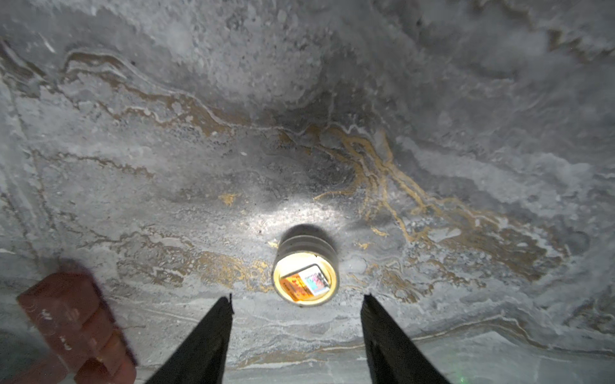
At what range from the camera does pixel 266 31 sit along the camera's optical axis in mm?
91

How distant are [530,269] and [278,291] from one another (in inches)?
5.60

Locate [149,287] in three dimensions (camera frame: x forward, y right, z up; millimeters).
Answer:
(160, -109, -70)

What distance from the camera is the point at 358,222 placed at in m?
0.121

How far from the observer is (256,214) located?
0.126 metres

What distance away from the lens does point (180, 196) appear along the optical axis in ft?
0.416

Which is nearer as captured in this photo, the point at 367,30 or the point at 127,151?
the point at 367,30

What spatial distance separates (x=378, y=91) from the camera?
0.095 meters

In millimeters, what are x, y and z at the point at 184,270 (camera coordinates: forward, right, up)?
(149, -78, -55)

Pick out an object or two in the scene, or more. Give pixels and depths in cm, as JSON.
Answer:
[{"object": "ribbed white cap", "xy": [305, 277], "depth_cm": 12.1}, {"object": "containers", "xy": [73, 325], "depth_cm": 15.0}]

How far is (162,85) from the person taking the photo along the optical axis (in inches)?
4.09

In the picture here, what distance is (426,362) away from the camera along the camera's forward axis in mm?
61

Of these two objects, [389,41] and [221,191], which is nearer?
[389,41]

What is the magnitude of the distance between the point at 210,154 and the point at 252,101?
3.5 centimetres

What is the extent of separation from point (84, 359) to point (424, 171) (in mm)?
288

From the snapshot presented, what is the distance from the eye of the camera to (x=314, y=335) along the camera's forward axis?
16.1cm

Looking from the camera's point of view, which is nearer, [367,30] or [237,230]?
[367,30]

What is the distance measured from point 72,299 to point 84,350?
0.045 m
